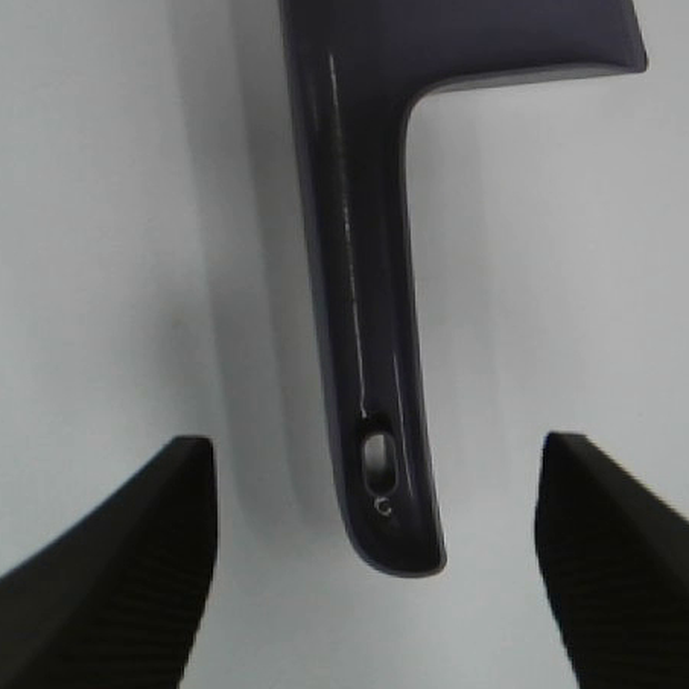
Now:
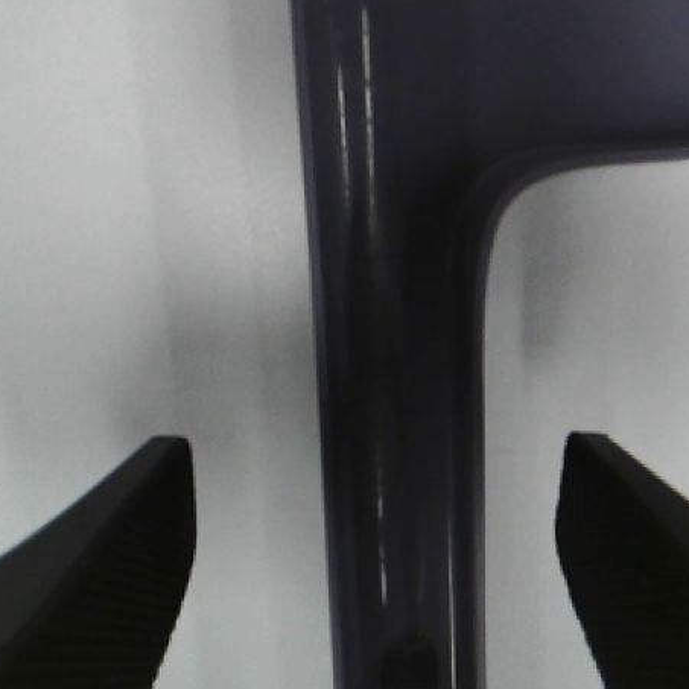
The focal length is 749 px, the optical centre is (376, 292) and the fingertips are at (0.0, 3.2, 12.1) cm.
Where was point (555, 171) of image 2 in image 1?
[433, 95]
